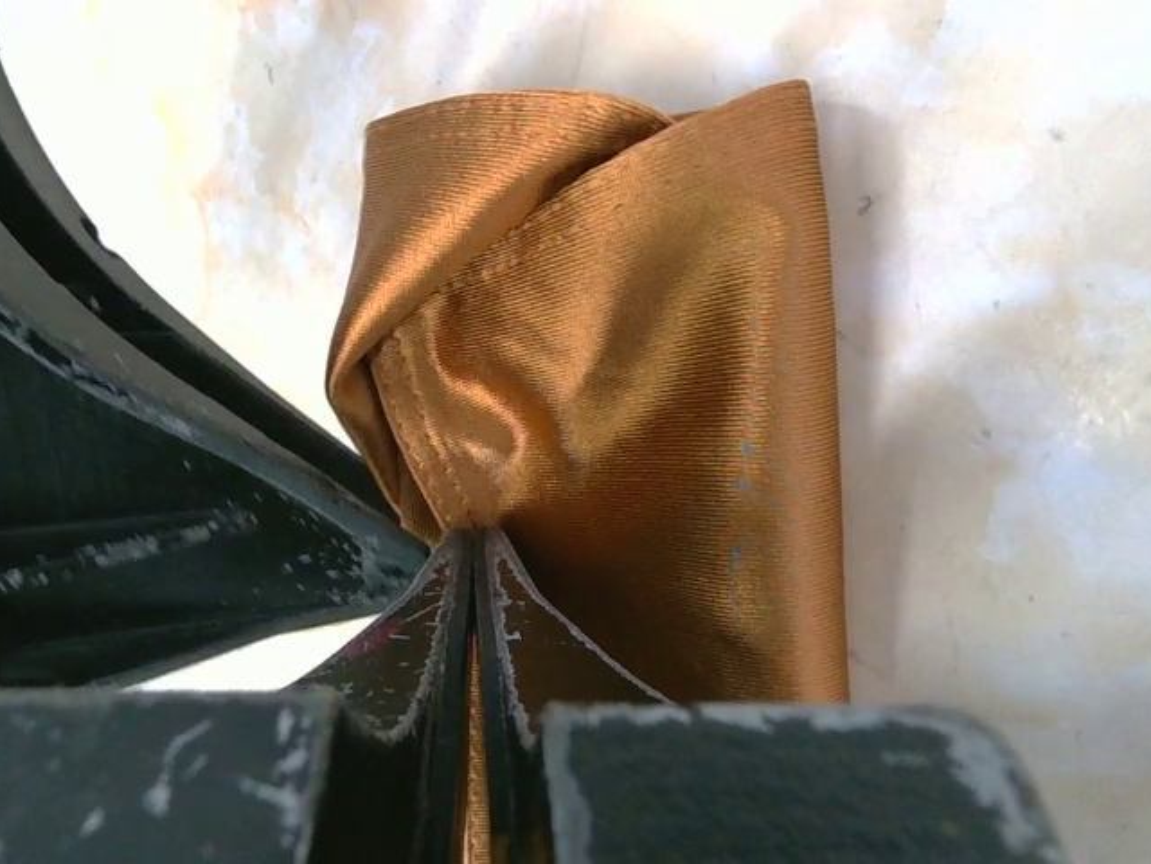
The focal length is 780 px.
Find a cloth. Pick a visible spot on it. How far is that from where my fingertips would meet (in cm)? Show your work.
Where the fingertips would meet: pixel (476, 544), depth ≈ 14.9 cm
Cloth: pixel (583, 360), depth ≈ 12.3 cm
Forward = object depth - fingertip depth = 12.3 - 14.9 = -2.6 cm
Right of the fingertips ≈ 1.8 cm
Down from the fingertips ≈ -3.2 cm
Distance = √(forward² + right² + down²) = √((-2.6)² + 1.8² + (-3.2)²) = 4.5 cm
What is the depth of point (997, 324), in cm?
9.5
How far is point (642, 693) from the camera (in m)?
0.08
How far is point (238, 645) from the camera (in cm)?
13.2
